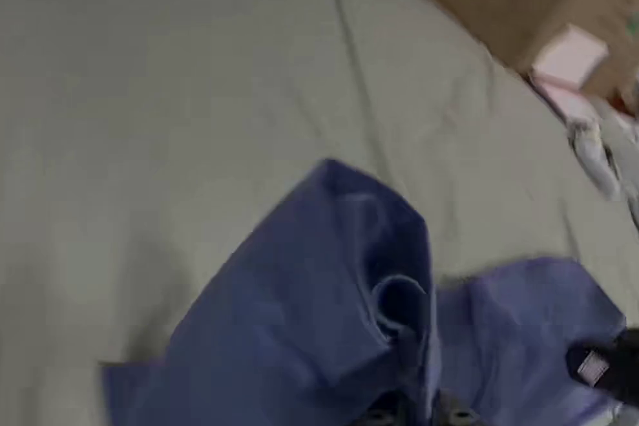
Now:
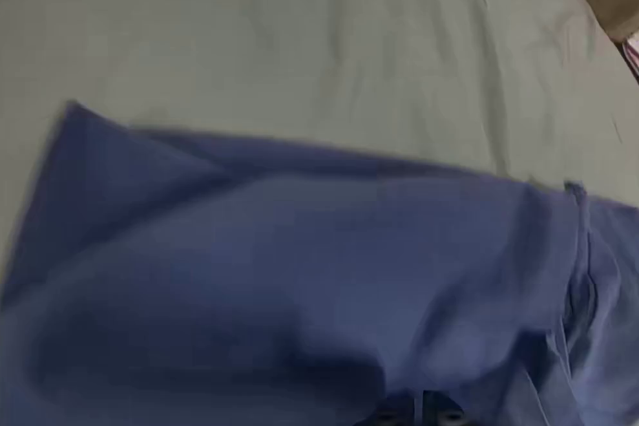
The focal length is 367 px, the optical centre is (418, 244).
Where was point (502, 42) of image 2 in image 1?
[399, 159]
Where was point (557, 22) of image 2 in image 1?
[451, 93]
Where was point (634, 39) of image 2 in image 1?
[538, 64]
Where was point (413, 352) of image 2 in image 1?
out of view
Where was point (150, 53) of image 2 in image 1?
[152, 297]
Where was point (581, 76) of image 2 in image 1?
[482, 145]
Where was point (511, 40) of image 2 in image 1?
[407, 151]
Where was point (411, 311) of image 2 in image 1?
hidden
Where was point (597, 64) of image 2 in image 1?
[499, 119]
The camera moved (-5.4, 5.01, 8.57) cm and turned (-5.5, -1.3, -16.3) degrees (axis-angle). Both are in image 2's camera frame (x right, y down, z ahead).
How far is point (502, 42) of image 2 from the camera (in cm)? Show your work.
Match in image 1: (399, 159)
Lens distortion: too large to triangulate
Depth ≈ 28.4 cm
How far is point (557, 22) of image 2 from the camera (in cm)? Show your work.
Match in image 1: (451, 93)
Lens distortion: too large to triangulate
Depth ≈ 40.6 cm
